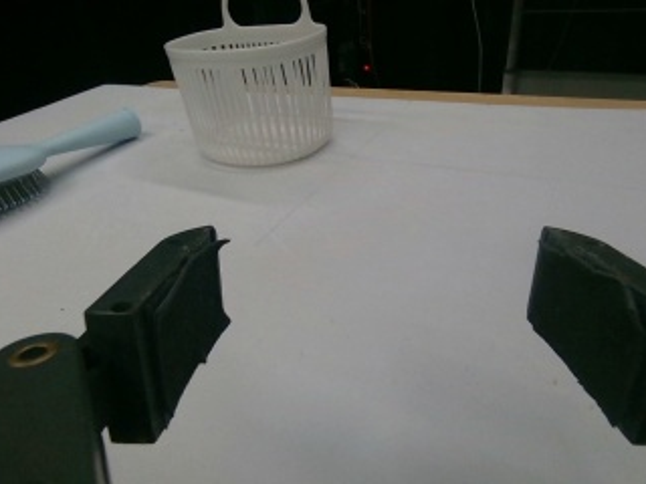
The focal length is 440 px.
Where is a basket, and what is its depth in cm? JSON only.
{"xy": [249, 95], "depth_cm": 32.2}
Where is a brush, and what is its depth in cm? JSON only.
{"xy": [3, 170], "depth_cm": 32.6}
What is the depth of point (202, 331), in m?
0.089
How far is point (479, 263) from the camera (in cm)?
23.4
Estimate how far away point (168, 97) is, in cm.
57.8
